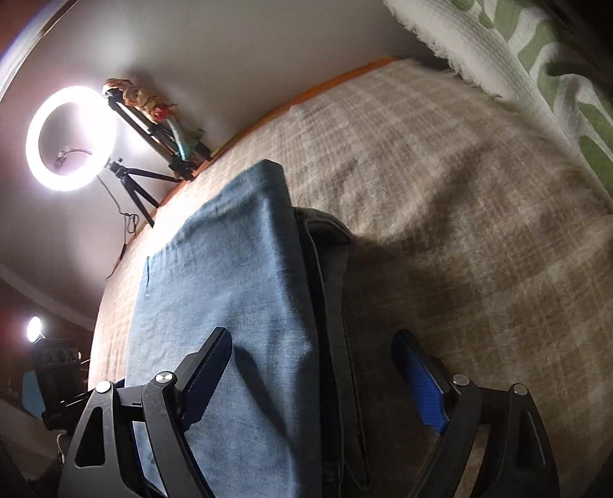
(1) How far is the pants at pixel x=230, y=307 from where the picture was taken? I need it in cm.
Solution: 13.1cm.
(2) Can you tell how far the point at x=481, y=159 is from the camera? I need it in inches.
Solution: 5.2in.
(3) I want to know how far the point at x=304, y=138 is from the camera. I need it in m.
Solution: 0.271m.
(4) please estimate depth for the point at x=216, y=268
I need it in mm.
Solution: 150mm.
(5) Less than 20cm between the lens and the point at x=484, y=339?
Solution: Yep.
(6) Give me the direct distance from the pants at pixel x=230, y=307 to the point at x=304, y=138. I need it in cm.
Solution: 23.5cm.
